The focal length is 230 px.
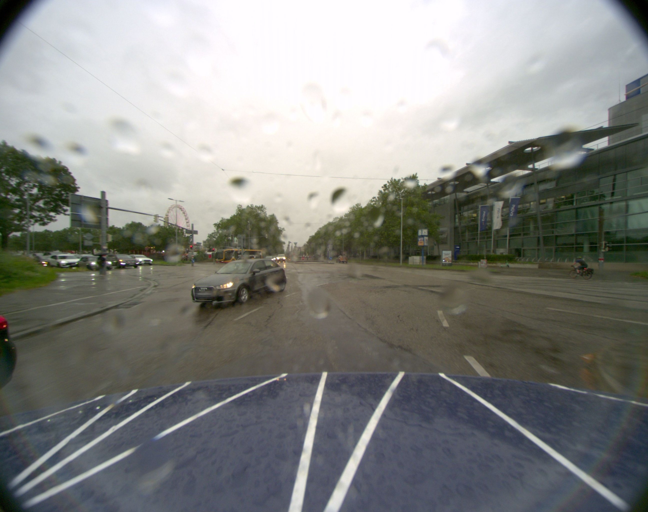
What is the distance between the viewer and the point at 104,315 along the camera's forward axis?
22.8ft

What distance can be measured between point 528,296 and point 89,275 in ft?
90.6

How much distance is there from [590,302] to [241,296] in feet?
39.1

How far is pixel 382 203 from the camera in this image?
4682 cm

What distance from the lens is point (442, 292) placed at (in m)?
9.27

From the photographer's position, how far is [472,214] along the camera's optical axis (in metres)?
60.4

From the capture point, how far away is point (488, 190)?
5030 cm

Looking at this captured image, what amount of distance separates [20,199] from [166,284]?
92.1 ft

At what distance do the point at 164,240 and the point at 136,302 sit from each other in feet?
173

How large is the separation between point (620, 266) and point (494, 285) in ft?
107

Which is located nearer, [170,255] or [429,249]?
[170,255]

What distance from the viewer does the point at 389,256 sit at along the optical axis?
68852mm

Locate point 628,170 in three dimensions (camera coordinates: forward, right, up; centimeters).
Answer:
(2969, 3961, 1145)

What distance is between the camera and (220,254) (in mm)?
50583

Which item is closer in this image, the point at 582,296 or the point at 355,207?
the point at 582,296

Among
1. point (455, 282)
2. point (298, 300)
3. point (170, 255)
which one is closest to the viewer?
point (298, 300)

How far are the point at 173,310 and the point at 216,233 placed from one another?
5711cm

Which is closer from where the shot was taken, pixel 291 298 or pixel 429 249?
pixel 291 298

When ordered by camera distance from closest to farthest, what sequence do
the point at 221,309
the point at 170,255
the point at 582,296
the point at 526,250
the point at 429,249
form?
the point at 221,309 → the point at 582,296 → the point at 526,250 → the point at 170,255 → the point at 429,249

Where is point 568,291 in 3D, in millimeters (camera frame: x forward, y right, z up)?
(10269, 10978, -1478)

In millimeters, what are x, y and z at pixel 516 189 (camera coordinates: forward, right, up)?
(44084, 36966, 13348)

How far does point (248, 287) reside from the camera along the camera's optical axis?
741 centimetres

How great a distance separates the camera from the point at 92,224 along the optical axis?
56.3 feet
